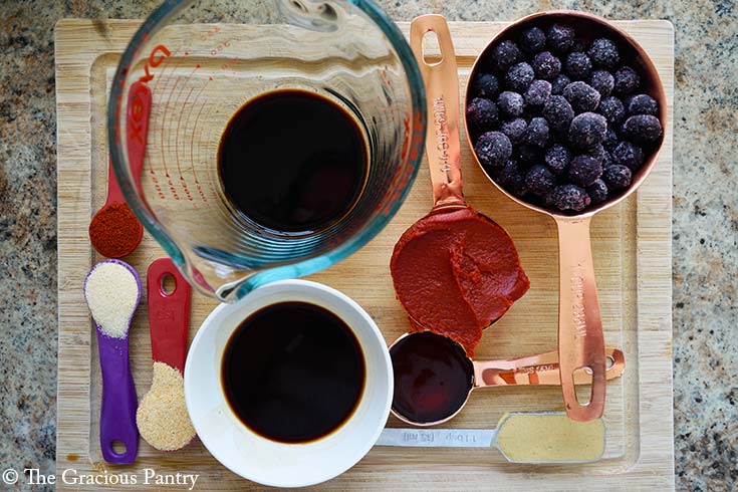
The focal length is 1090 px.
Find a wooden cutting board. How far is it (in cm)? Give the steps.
Pixel: (367, 281)
Opposite edges: (61, 246), (669, 346)
Size in pixels = sqrt((669 - 61)^2 + (346 - 246)^2) = 616 px
Actual size ≈ 31.2 cm
Depth = focal length * actual size / size in pixels = 1090 * 31.2 / 616 = 55.2 cm
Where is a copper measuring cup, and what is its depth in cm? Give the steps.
Pixel: (575, 227)
Opposite edges: (578, 420), (584, 13)
Size in pixels = sqrt((584 - 578)^2 + (420 - 13)^2) = 407 px
Actual size ≈ 19.6 cm
Depth = focal length * actual size / size in pixels = 1090 * 19.6 / 407 = 52.5 cm
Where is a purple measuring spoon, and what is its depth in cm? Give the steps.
Pixel: (115, 359)
Opposite edges: (109, 259), (121, 464)
Size in pixels = sqrt((121 - 109)^2 + (464 - 259)^2) = 205 px
Actual size ≈ 10.2 cm
Depth = focal length * actual size / size in pixels = 1090 * 10.2 / 205 = 54.2 cm
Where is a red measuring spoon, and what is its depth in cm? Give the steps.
Pixel: (114, 211)
Opposite edges: (108, 257), (143, 84)
Size in pixels = sqrt((143 - 108)^2 + (257 - 84)^2) = 177 px
Actual size ≈ 8.8 cm
Depth = focal length * actual size / size in pixels = 1090 * 8.8 / 177 = 54.2 cm
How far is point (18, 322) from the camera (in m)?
0.567
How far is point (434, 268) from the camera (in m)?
0.533
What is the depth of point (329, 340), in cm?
53.0
